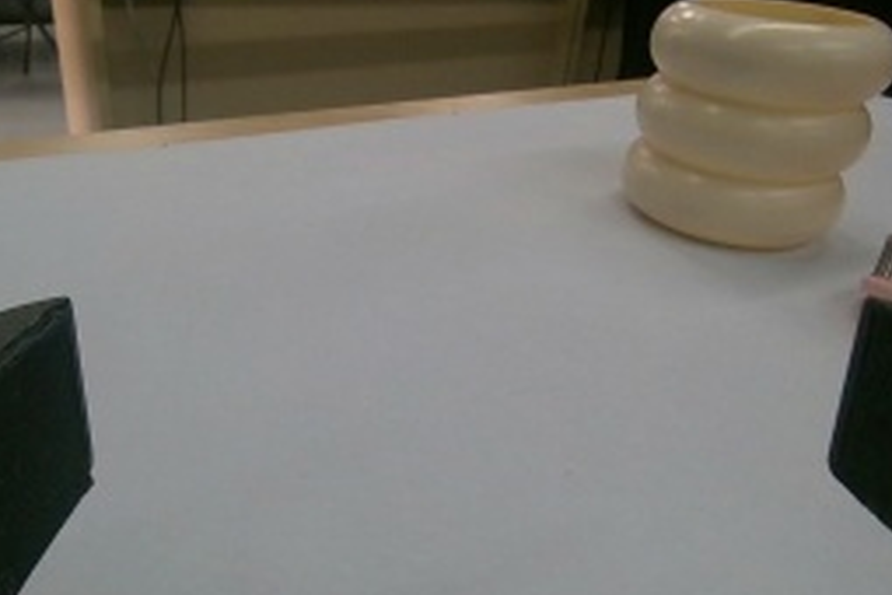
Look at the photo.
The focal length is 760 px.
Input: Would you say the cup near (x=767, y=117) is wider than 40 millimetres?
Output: yes
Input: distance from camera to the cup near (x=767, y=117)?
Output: Looks like 318 millimetres.
